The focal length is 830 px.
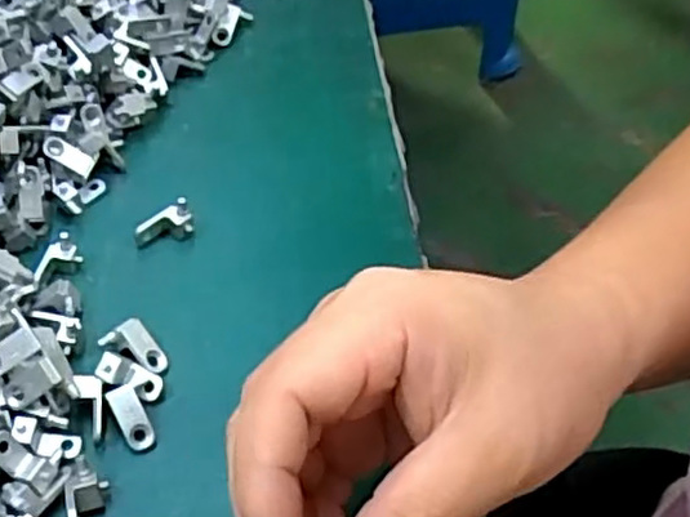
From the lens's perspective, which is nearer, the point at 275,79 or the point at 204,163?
the point at 204,163

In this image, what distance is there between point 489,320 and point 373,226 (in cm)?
14.9

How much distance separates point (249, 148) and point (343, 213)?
5.8cm

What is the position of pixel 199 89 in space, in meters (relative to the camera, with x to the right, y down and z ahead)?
(-0.072, -0.083, 0.406)

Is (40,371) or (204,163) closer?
(40,371)

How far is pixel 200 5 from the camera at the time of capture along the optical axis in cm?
41.9

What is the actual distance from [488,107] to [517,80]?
8.1 centimetres

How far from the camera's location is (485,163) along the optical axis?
1401mm

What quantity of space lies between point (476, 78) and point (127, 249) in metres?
1.22

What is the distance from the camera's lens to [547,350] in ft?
0.72

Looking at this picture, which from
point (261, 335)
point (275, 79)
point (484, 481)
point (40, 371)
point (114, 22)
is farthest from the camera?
point (275, 79)

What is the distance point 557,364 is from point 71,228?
0.21m

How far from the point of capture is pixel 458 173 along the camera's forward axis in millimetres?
1369

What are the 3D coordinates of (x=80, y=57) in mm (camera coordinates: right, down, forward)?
(-117, -89, 359)

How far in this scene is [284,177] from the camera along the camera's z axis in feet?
1.23

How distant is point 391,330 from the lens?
0.677ft

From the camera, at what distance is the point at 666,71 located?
1.58 meters

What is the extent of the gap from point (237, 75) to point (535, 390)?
0.26 meters

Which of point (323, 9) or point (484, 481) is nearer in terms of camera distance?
point (484, 481)

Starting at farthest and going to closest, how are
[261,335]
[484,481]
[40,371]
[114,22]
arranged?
1. [114,22]
2. [261,335]
3. [40,371]
4. [484,481]

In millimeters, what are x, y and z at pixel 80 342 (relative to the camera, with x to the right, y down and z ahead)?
(-99, 31, 299)

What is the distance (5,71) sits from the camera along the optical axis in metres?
0.33

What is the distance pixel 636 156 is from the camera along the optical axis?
1442mm
